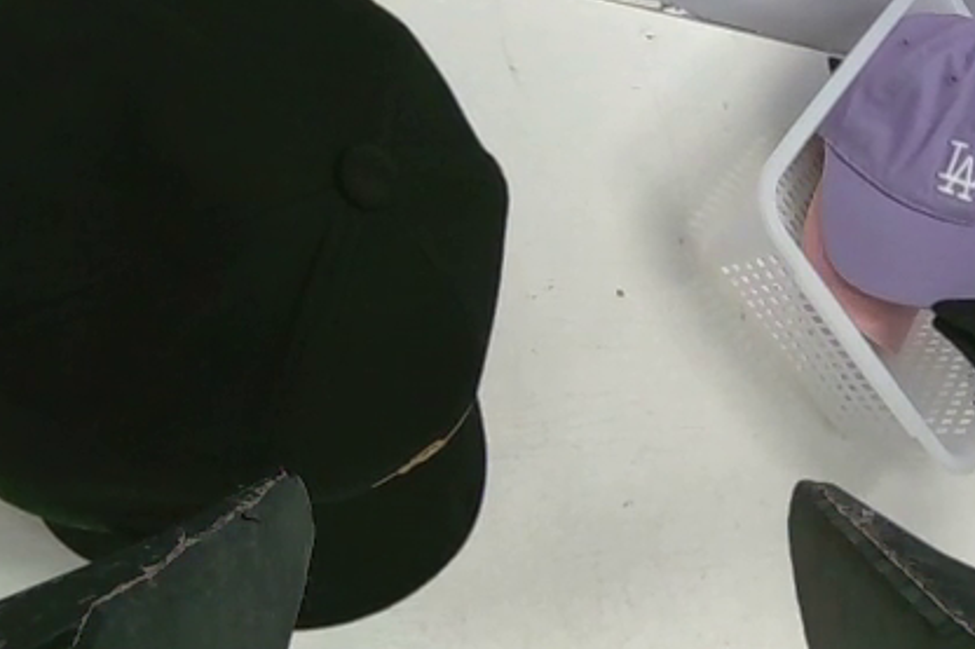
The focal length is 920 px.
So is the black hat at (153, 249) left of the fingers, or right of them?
Left
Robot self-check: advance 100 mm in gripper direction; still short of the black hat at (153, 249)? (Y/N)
N
